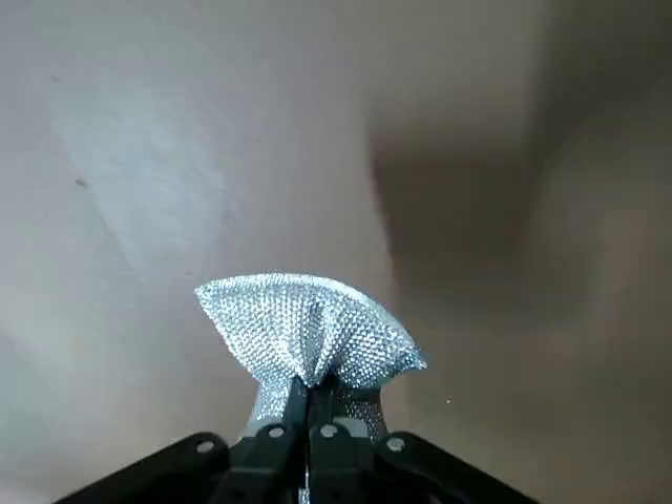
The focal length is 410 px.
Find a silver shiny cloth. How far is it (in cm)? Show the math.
Pixel: (288, 326)
Edges: (232, 352), (422, 359)
Apparent span = √((422 - 232)² + (359 - 352)²) = 190 px
Real span ≈ 7.0 cm
Depth = focal length · real span / apparent span = 410 · 7.0 / 190 = 15.1 cm
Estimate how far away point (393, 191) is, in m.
0.198
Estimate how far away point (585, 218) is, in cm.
18.9
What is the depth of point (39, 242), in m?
0.266
